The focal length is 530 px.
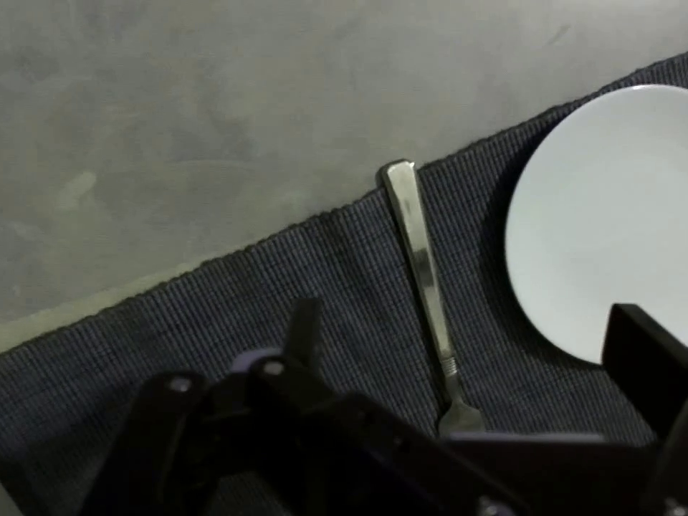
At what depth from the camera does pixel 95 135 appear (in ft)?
0.773

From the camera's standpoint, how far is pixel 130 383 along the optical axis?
258mm

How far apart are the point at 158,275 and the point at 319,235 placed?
0.077m

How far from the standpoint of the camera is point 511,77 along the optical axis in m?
0.248

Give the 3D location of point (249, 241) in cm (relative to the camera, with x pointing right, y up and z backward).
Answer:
(-4.4, 0.8, -25.2)

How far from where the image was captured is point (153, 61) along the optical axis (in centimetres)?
23.2

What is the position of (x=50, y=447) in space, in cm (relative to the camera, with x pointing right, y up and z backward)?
(-14.0, -9.1, -25.9)

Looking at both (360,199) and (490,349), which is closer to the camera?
(360,199)

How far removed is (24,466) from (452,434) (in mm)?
210

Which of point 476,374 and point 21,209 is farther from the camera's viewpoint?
point 476,374

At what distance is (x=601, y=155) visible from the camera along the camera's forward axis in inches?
9.80

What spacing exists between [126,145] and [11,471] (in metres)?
0.165

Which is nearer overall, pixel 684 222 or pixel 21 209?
pixel 21 209

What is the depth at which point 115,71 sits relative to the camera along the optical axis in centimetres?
23.1

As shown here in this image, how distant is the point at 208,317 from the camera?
0.836 ft

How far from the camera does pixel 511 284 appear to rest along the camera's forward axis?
0.826ft

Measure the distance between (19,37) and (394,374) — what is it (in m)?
0.224
